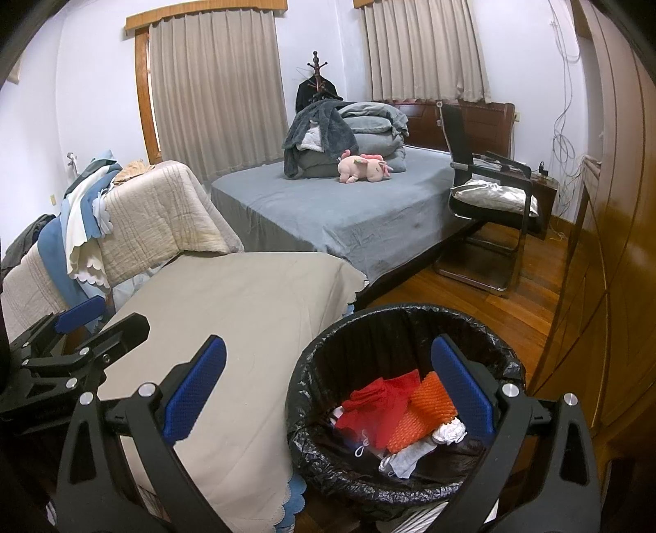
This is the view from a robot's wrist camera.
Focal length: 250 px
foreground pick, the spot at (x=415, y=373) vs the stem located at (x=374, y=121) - not in the image
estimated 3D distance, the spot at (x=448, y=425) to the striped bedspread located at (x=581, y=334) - not found
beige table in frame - no
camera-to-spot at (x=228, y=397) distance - 329 mm
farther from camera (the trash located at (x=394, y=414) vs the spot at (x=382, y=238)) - the spot at (x=382, y=238)
